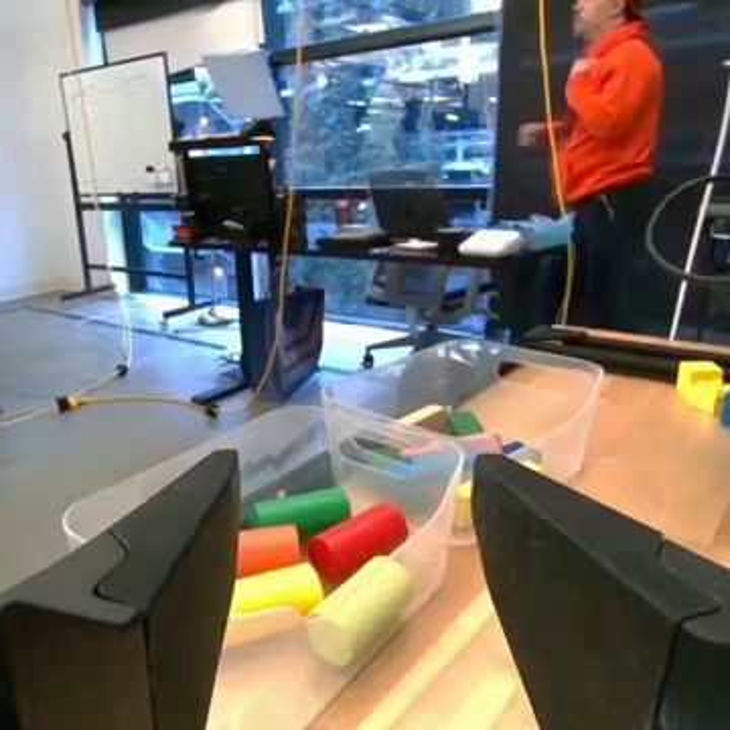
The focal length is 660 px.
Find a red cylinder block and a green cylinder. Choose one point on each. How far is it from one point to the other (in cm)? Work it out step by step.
Red cylinder block: at (363, 538), depth ≈ 38.5 cm
Green cylinder: at (313, 509), depth ≈ 41.1 cm
Gap in the image plane ≈ 3.1 cm
Depth gap = 41.1 − 38.5 = 2.6 cm
Total distance = √(gap in the image plane² + depth gap²) = √(3.1² + 2.6²) = 4.0 cm
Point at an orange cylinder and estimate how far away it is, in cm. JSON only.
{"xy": [268, 544], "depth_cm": 37.8}
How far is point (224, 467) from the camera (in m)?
0.099
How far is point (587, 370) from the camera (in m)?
0.647
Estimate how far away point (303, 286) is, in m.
3.157
